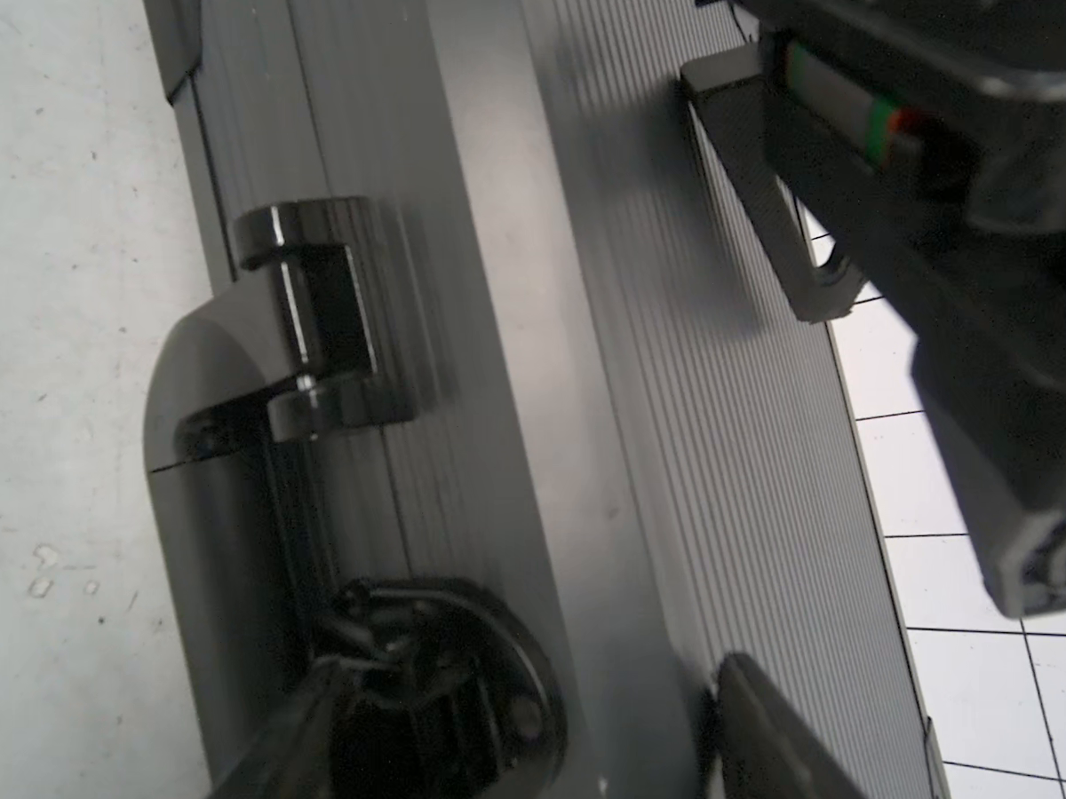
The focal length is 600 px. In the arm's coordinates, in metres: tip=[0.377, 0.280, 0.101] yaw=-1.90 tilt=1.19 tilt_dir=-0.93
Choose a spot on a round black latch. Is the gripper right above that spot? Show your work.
Round black latch: pixel (449, 694)
Spot straight below the gripper: (566, 696)
Offset right in the picture ≈ -0.022 m
Offset up in the picture ≈ 0.001 m
Picture right, in the arm's axes = (cos(yaw), sin(yaw)) = (cos(-1.90), sin(-1.90)) = (-0.323, -0.946)
Picture up, in the arm's axes = (-sin(yaw), cos(yaw)) = (0.946, -0.323)
Move = offset right × picture right + offset up × picture up = -0.022 × (-0.323, -0.946) + 0.001 × (0.946, -0.323) = (0.008, 0.020) m
Goal = tip + move = (0.377, 0.280) + (0.008, 0.020) = (0.385, 0.300) m
Length of the move = √(0.008² + 0.020²) = 0.022 m
Lined up (within 0.02 m)? 0.022 ≥ 0.02, so no
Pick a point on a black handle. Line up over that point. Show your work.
Black handle: pixel (299, 307)
Spot straight below the gripper: (566, 696)
Offset right in the picture ≈ -0.045 m
Offset up in the picture ≈ 0.051 m
Picture right, in the arm's axes = (cos(yaw), sin(yaw)) = (cos(-1.90), sin(-1.90)) = (-0.323, -0.946)
Picture up, in the arm's axes = (-sin(yaw), cos(yaw)) = (0.946, -0.323)
Move = offset right × picture right + offset up × picture up = -0.045 × (-0.323, -0.946) + 0.051 × (0.946, -0.323) = (0.063, 0.026) m
Goal = tip + move = (0.377, 0.280) + (0.063, 0.026) = (0.440, 0.306) m
Length of the move = √(0.063² + 0.026²) = 0.068 m
Lined up before the move (within 0.02 m)? 0.068 ≥ 0.02, so no
